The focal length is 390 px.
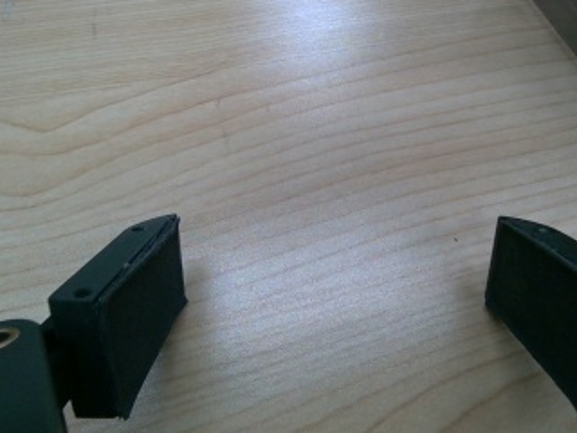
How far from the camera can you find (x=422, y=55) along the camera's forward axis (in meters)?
0.144

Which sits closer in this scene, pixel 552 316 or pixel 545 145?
pixel 552 316

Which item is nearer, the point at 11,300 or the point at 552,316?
the point at 552,316

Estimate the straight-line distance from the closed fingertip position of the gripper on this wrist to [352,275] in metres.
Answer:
0.013

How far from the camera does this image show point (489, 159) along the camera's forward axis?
12.1cm

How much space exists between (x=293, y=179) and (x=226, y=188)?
20 mm

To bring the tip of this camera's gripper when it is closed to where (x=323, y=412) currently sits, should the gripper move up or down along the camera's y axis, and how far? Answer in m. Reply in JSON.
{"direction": "down", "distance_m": 0.037}

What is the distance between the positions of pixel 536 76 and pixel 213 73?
0.116 metres

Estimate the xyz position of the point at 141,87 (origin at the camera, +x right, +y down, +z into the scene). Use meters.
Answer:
(-0.051, -0.045, 0.138)

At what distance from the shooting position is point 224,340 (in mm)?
97

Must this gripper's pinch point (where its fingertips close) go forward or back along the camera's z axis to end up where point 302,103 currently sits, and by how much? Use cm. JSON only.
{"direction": "forward", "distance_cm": 2.0}

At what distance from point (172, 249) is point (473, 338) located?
75 mm

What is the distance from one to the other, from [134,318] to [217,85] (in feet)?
0.307

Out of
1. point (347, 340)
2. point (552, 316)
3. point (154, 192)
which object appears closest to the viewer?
point (552, 316)

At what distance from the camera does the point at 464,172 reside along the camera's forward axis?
0.390 ft

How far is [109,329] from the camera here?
2.45 inches

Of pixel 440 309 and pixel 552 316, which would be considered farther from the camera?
pixel 440 309

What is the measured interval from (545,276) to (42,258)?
12.1 centimetres

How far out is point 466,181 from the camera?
11.7 cm

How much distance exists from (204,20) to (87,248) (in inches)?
3.93

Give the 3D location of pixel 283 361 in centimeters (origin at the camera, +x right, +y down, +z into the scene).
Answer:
(-0.1, 3.5, 9.4)

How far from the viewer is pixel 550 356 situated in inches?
2.74

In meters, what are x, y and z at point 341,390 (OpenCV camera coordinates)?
(0.012, 0.041, 0.091)

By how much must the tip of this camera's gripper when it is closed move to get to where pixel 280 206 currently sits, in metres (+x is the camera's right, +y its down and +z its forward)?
(-0.016, -0.010, 0.002)

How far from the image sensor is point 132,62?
14.5 cm

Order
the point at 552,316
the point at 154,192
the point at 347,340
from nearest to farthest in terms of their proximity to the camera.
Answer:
the point at 552,316, the point at 347,340, the point at 154,192

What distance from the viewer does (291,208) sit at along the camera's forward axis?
114 mm
